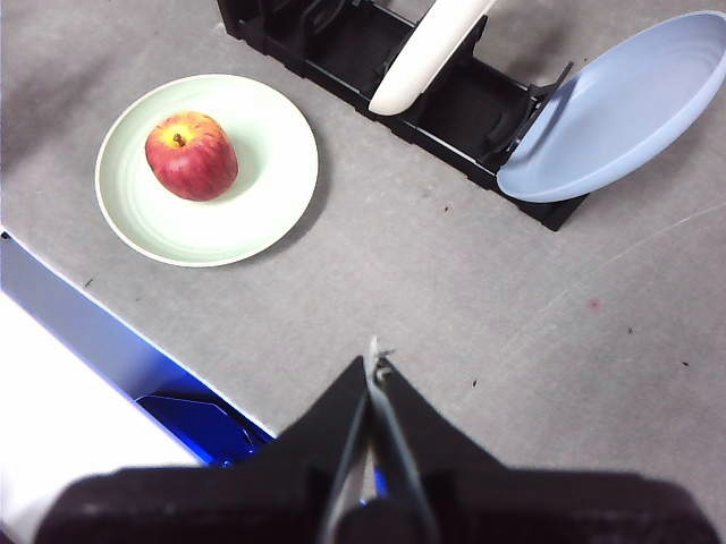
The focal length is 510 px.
Operator: From a fixed spot the same distance from both, which of the plate at (172, 229) or the apple at (190, 152) would need less zoom to fill the frame?
Robot: the plate
Operator: If a report wrongly lists one of the plate at (172, 229) or the apple at (190, 152) as the larger, which one does it list?
Robot: the apple
